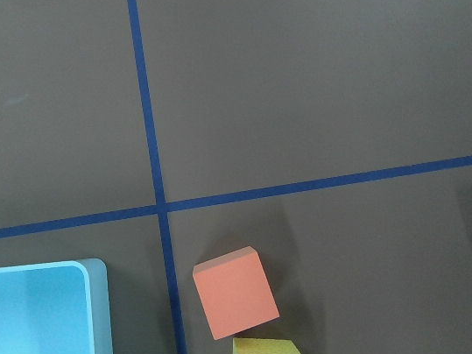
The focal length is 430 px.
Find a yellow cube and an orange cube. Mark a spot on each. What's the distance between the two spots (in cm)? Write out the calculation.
Yellow cube: at (250, 352), depth ~ 38.7 cm
Orange cube: at (231, 282), depth ~ 37.8 cm
Offset in the image plane ~ 6.9 cm
Depth offset = 38.7 - 37.8 = 0.9 cm
Distance = sqrt(offset in the image plane**2 + depth offset**2) = sqrt(6.9**2 + 0.9**2) = 7.0 cm
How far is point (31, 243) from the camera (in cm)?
44.4
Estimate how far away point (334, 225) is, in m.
0.45
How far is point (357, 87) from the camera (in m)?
0.47
